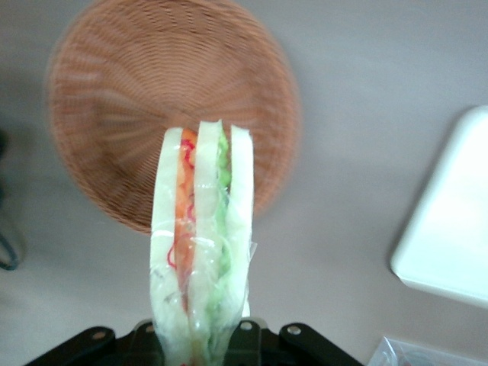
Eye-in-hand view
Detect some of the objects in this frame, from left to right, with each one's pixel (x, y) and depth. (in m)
- black cable: [13, 263], 0.473 m
- brown wicker basket: [126, 72], 0.369 m

